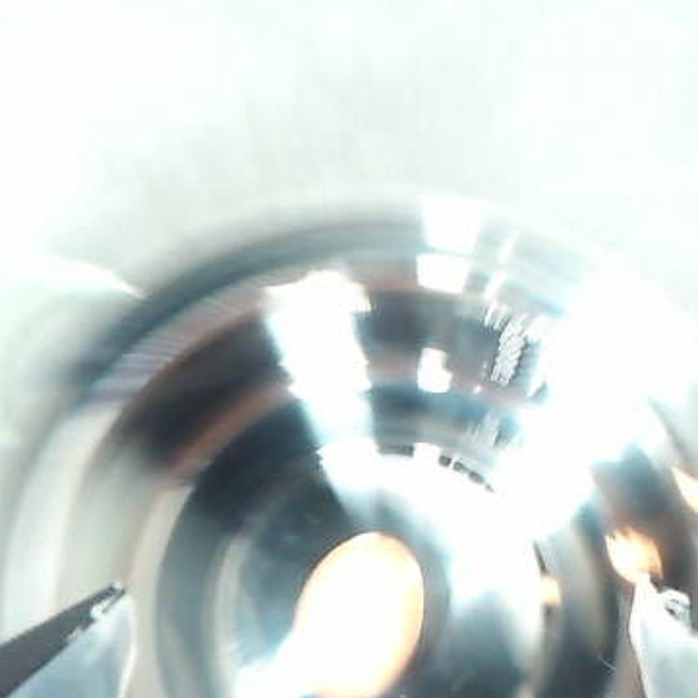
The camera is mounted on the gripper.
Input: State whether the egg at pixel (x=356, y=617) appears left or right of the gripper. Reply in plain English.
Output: To reach the egg at pixel (x=356, y=617), the hand has to go left.
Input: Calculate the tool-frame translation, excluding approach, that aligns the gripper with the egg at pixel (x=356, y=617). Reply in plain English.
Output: In the gripper's own frame, pointing the fingers straight at the egg at pixel (x=356, y=617) calls for a shift of 1.7 cm to the left and 11.5 cm down.
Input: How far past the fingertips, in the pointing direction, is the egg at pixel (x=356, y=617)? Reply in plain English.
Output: The fingertips would draw even with the egg at pixel (x=356, y=617) after a forward move of 17.7 cm.
